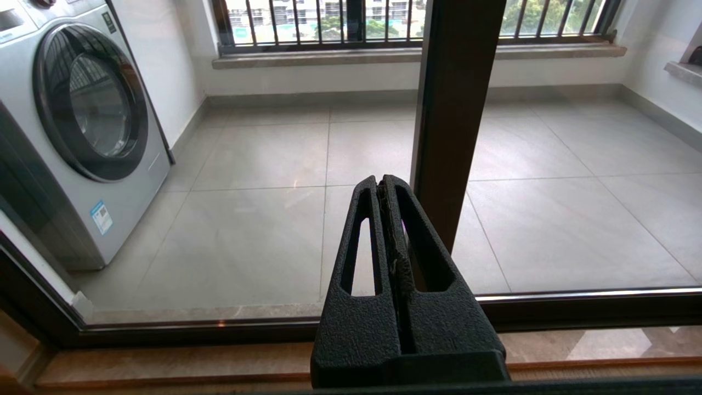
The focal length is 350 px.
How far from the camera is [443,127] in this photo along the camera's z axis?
494 mm

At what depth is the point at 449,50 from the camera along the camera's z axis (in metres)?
0.431

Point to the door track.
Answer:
(220, 323)

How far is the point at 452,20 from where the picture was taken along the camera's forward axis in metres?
0.407

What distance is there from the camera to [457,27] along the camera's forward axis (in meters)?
0.413
